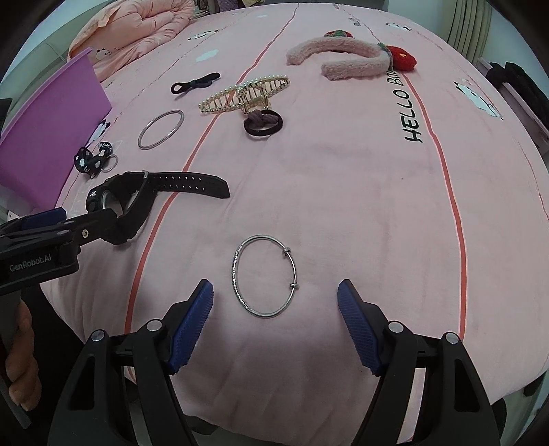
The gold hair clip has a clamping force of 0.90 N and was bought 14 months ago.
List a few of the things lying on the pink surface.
Metal rings, a black-strapped item, a gold hair clip, a fuzzy headband

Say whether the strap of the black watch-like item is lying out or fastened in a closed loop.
One end of its strap is lying out across the cloth.

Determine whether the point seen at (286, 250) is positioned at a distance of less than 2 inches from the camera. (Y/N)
N

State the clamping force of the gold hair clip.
The clamping force of the gold hair clip is 0.90 N.

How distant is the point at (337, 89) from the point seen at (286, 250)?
8.3 inches

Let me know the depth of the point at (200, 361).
4.6 inches

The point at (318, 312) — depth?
4.8 inches

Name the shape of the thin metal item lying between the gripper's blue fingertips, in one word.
Oval

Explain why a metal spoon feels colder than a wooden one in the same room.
Metal conducts heat away from your hand faster than wood does.

